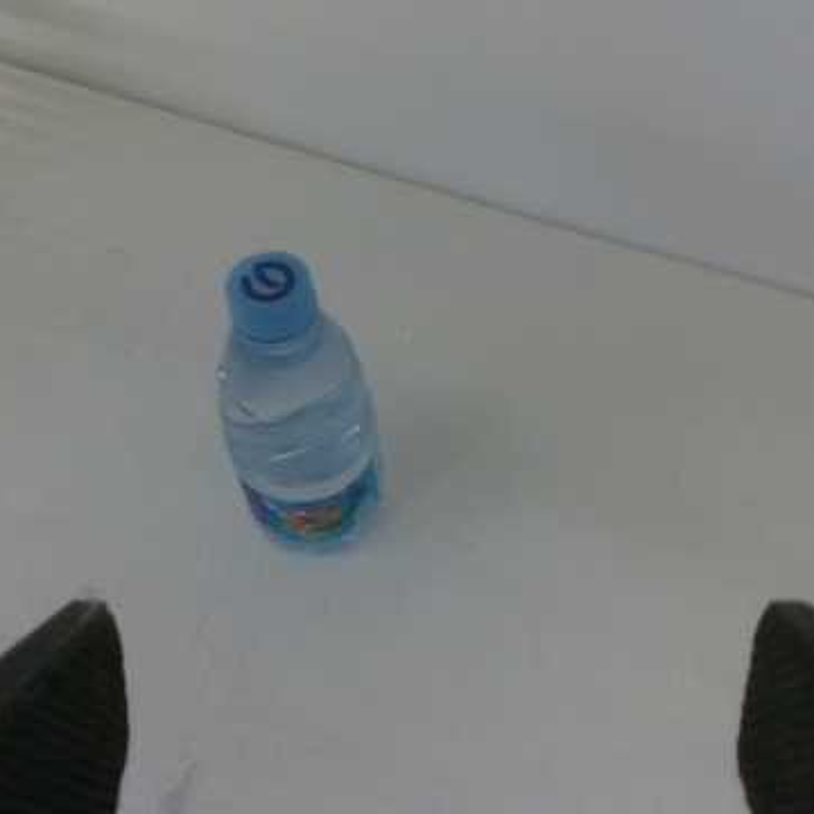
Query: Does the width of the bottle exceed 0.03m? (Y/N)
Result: Y
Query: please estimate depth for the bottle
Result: 0.393m
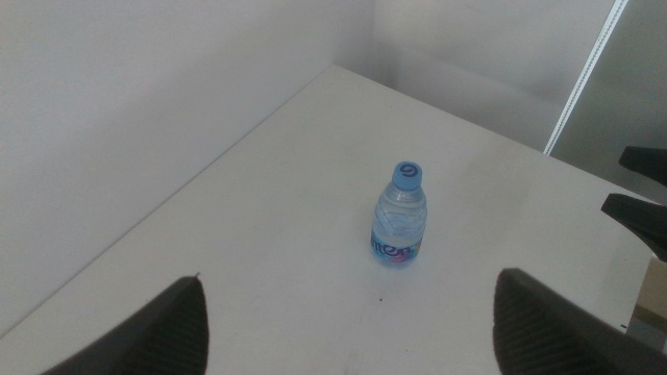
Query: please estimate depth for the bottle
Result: 0.540m
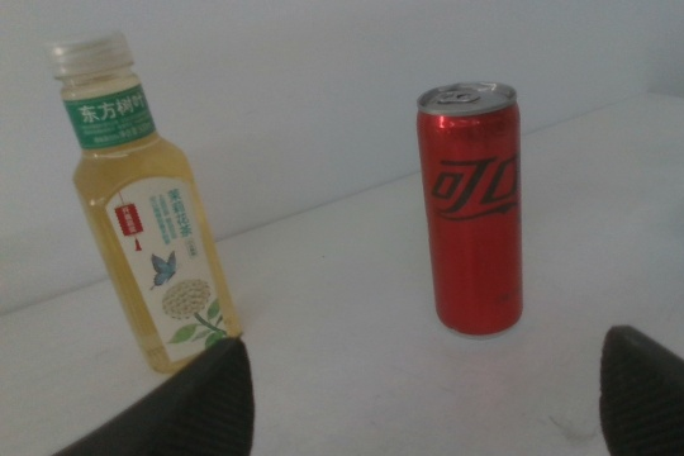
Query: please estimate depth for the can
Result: 0.308m
